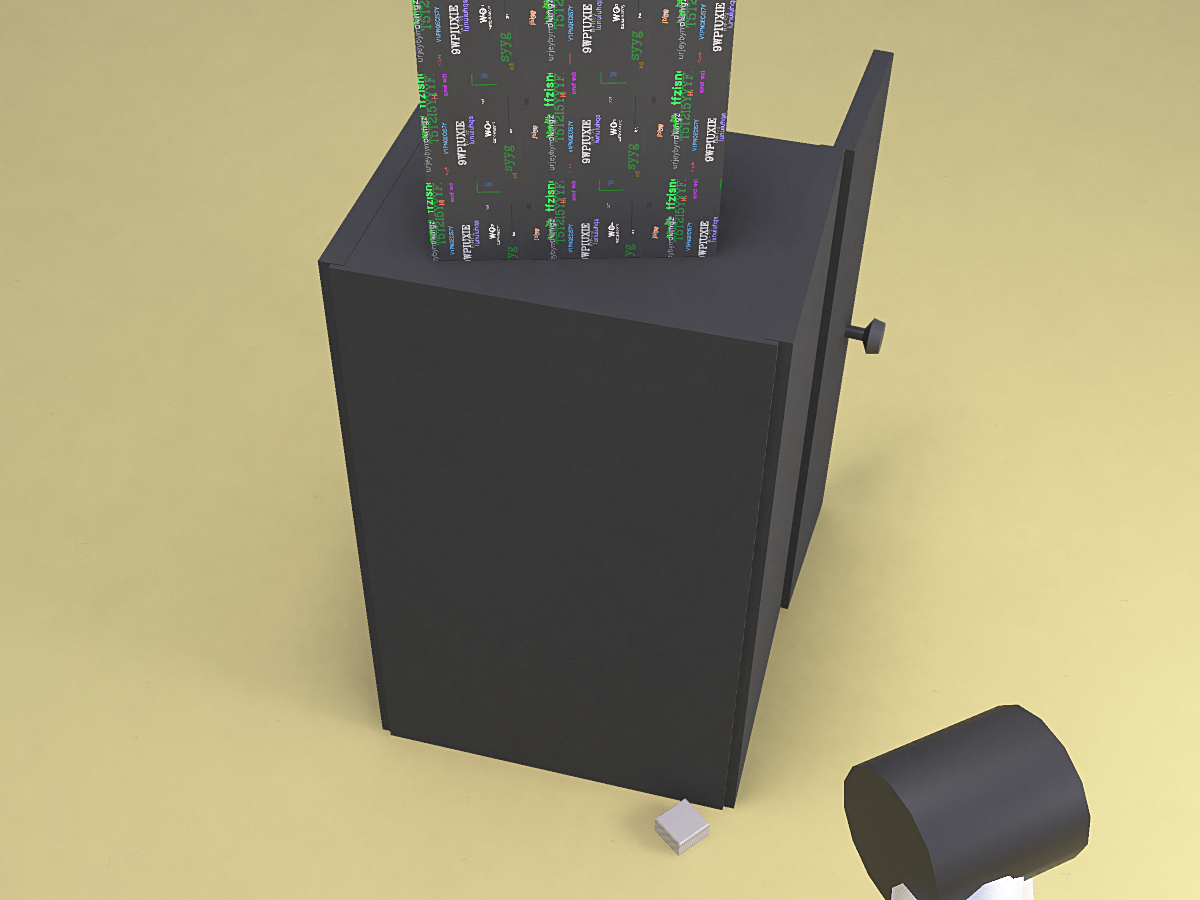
From this vantage point, how far off is the spot at (586, 324)? Use centimetres. Reply in plain English. That's 86.6 cm.
Does the spot at (596, 589) or the spot at (106, 350) sit farther from the camera? Reply in plain English. That's the spot at (106, 350).
Estimate the camera's range to the block at (681, 827). Use centimetres. Reply in plain English. Around 111.9 cm.
Need depth of the spot at (327, 372) from the camera. Use centimetres. Reply in plain English. About 148.9 cm from the camera.
